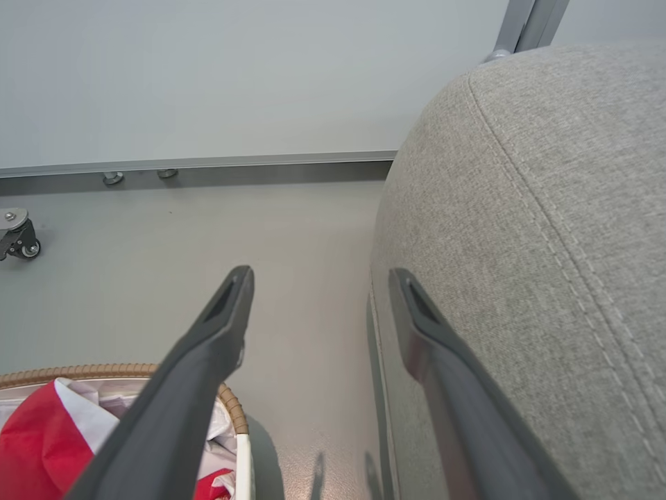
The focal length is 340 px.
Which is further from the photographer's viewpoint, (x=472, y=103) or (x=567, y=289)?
(x=472, y=103)

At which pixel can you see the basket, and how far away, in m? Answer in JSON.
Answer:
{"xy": [39, 376], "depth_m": 0.265}

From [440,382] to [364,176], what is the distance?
61.4 cm

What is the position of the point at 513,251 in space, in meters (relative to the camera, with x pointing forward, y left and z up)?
(0.152, -0.078, 0.000)

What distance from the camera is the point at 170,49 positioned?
1.431ft

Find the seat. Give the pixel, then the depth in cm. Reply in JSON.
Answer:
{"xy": [593, 209], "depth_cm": 14.0}

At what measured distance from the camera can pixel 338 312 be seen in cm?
47.6

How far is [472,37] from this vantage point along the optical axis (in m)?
0.459

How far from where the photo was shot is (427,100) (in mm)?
525

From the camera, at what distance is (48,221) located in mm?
581

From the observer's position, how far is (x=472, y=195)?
7.14 inches

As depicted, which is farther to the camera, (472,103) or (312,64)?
(312,64)

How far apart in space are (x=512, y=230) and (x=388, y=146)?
0.461 meters

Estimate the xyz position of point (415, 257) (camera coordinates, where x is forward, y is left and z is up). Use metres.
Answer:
(0.213, -0.051, -0.004)

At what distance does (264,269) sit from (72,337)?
0.937 feet

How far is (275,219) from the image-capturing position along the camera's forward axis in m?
0.589

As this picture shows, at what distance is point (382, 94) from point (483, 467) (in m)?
0.531

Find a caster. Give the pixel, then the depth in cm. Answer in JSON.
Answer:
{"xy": [14, 244], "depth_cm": 48.5}

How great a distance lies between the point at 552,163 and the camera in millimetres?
160

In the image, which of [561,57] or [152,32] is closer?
[561,57]
